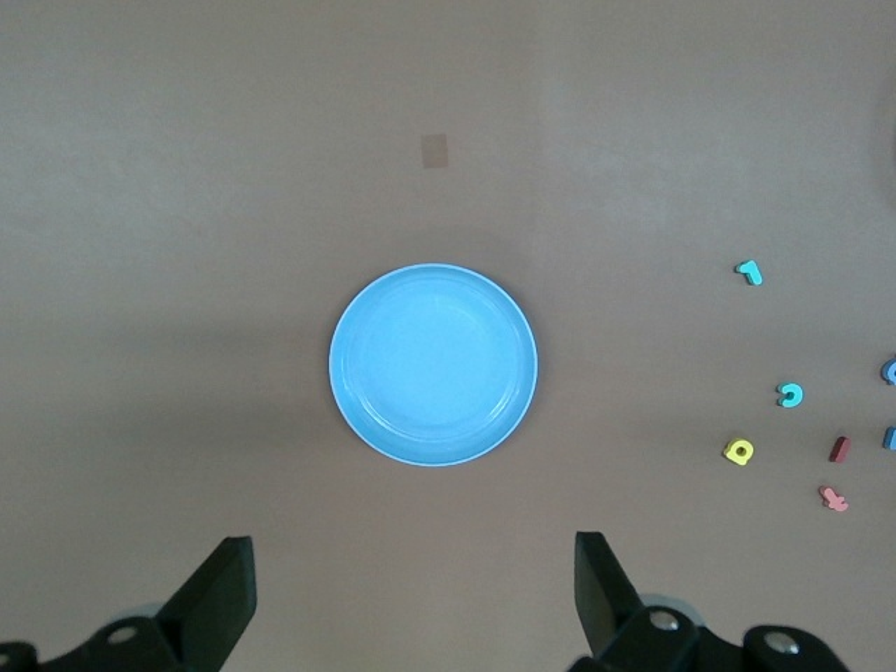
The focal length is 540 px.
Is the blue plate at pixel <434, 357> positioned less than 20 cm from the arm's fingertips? No.
